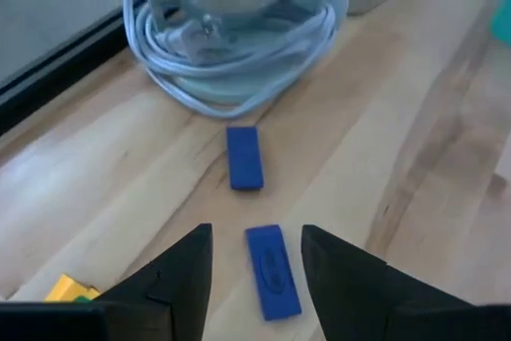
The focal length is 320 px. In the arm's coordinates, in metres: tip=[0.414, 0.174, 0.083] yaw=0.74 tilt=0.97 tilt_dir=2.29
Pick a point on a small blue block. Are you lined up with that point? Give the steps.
Small blue block: pixel (266, 242)
Where the gripper would land, going straight down: (245, 290)
Error right in the image ≈ 0.012 m
Error up in the image ≈ 0.025 m
Image right, in the arm's axes = (cos(yaw), sin(yaw)) = (cos(0.74), sin(0.74)) = (0.738, 0.674)
Image up, in the arm's axes = (-sin(yaw), cos(yaw)) = (-0.674, 0.738)
Move = error right × image right + error up × image up = 0.012 × (0.738, 0.674) + 0.025 × (-0.674, 0.738) = (-0.008, 0.027) m
Goal = tip + move = (0.414, 0.174) + (-0.008, 0.027) = (0.406, 0.201) m
Length of the move = √((-0.008)² + 0.027²) = 0.028 m
Lined up (within 0.02 m)? 0.028 ≥ 0.02, so no
